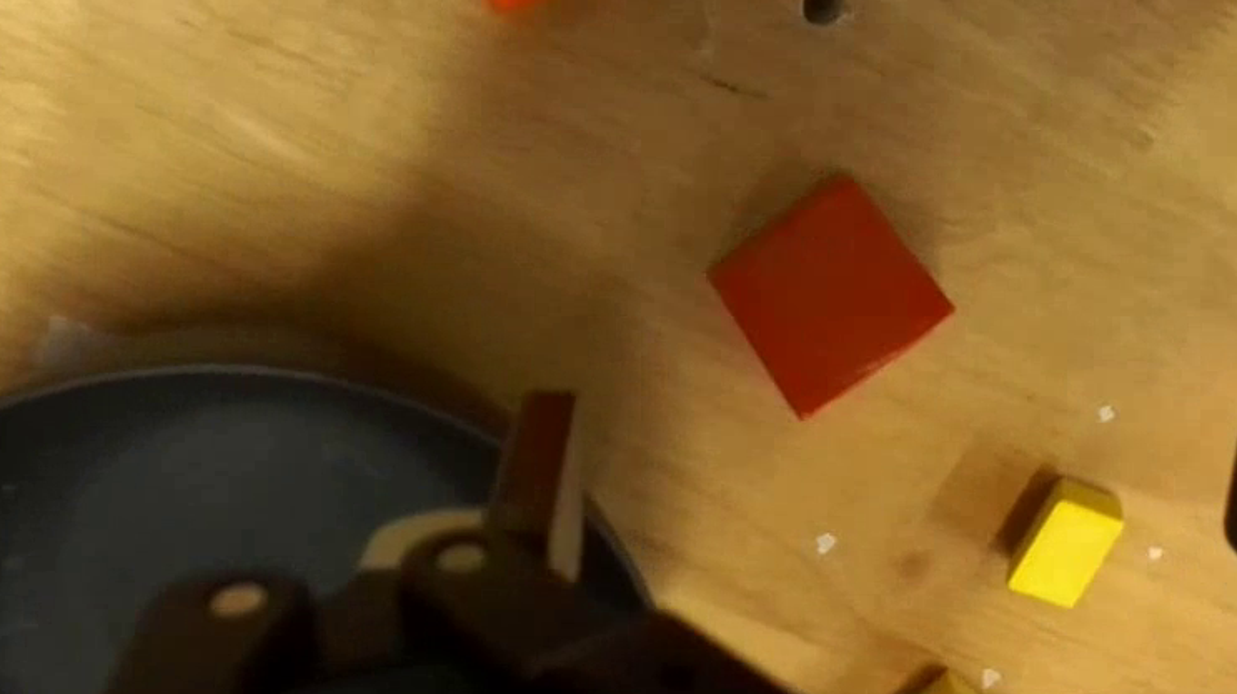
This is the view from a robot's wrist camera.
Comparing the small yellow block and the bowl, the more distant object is the small yellow block.
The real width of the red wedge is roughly 4.0 centimetres.
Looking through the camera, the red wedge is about 26.4 centimetres away.
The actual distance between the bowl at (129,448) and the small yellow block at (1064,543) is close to 22.4 centimetres.
